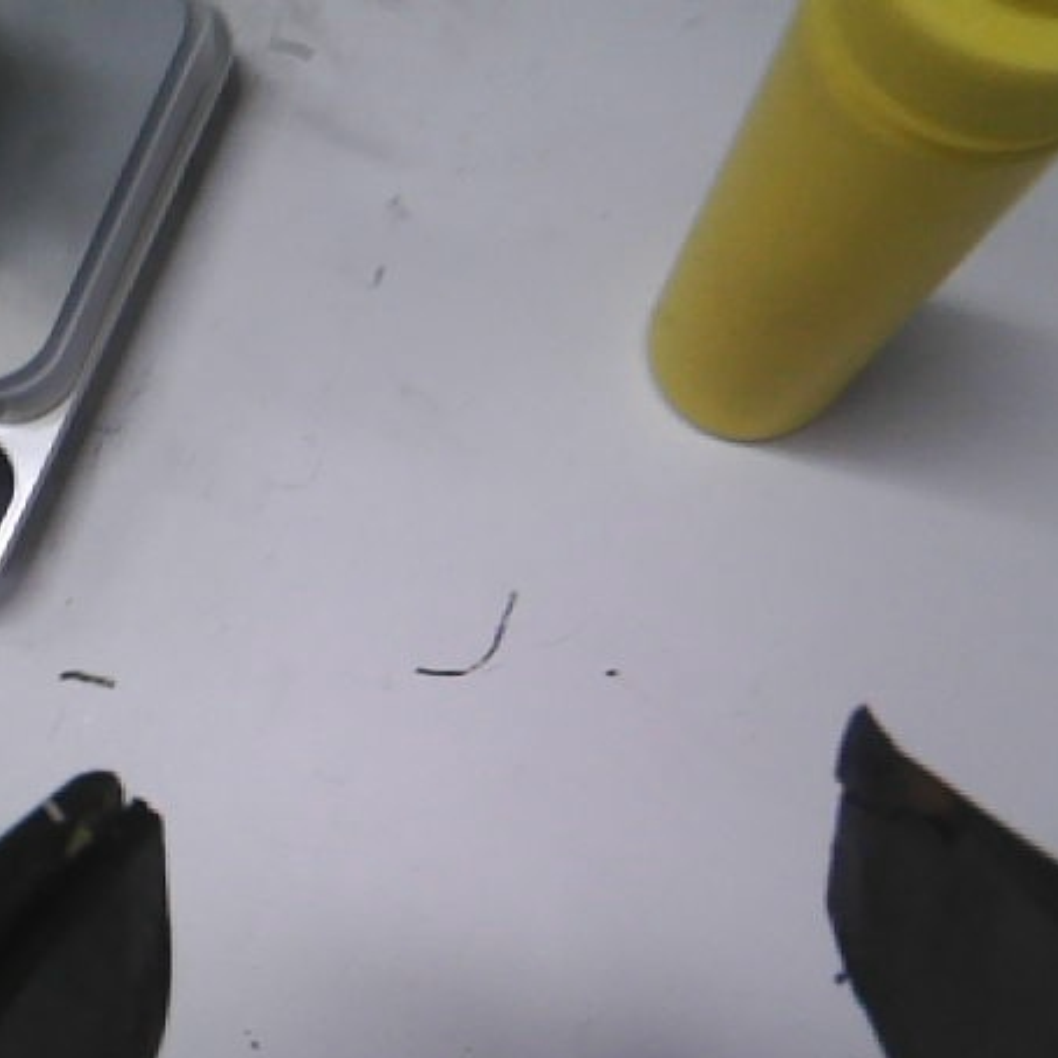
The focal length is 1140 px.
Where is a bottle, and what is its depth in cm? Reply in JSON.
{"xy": [903, 122], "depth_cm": 20.5}
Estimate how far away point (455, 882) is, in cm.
30.9
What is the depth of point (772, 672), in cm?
33.2
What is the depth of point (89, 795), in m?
0.10
